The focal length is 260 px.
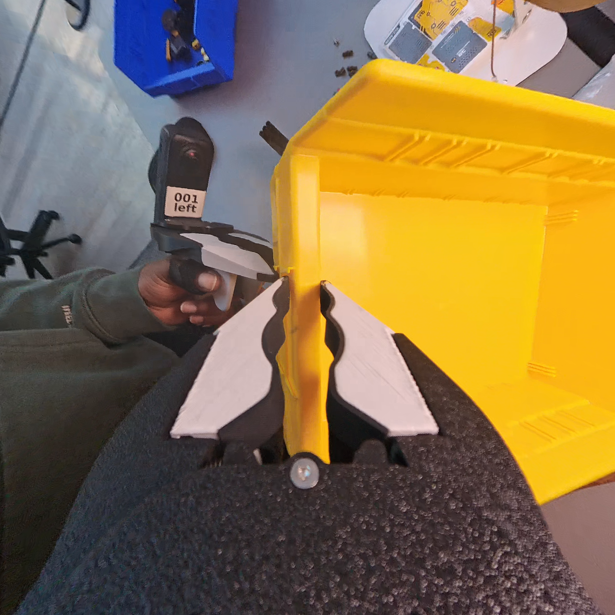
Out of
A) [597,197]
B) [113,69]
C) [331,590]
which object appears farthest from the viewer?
[113,69]

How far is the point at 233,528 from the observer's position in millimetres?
44

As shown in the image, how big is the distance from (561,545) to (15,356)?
0.583 m

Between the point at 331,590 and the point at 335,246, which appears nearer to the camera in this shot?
the point at 331,590

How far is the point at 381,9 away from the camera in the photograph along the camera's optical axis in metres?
0.377

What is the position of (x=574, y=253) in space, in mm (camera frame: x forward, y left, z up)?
(231, -238, 48)

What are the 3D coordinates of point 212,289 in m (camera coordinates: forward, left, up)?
(0.214, 0.079, 0.015)

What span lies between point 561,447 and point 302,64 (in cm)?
60.5

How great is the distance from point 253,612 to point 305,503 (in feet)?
0.050

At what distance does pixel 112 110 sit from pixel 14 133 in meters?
1.429

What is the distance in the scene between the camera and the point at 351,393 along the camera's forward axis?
73 mm

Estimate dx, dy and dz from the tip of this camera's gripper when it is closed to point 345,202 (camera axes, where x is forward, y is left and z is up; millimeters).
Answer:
(32, -27, 61)

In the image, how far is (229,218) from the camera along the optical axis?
0.527m

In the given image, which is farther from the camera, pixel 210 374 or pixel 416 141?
pixel 416 141

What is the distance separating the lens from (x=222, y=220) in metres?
0.534

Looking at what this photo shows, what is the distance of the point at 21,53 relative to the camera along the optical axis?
7.002 feet

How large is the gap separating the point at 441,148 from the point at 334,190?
6.6 cm

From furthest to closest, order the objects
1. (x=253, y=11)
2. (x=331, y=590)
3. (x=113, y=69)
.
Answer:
1. (x=113, y=69)
2. (x=253, y=11)
3. (x=331, y=590)

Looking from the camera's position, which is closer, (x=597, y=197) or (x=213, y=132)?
(x=597, y=197)

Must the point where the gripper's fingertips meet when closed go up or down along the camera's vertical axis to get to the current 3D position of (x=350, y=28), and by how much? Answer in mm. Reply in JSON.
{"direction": "up", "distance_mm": 419}

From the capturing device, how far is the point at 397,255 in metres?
0.202

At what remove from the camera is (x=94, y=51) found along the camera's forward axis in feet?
5.699

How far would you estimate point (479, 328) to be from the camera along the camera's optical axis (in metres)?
0.236

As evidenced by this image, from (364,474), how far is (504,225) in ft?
0.865

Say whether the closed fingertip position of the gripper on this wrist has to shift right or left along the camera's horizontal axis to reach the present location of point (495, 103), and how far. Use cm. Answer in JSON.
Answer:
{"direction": "right", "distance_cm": 8.2}

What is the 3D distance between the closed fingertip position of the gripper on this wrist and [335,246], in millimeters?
49

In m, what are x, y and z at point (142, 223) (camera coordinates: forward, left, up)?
(1.665, 1.068, 0.543)
